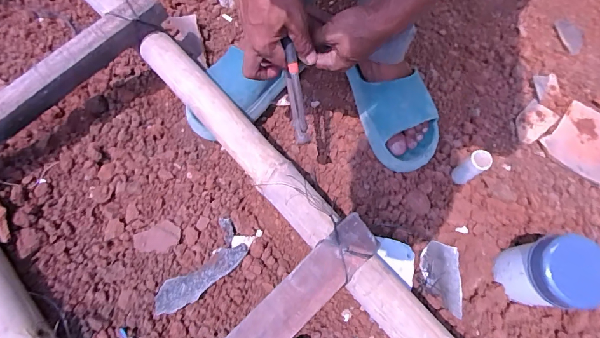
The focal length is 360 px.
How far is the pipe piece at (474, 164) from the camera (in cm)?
59.5
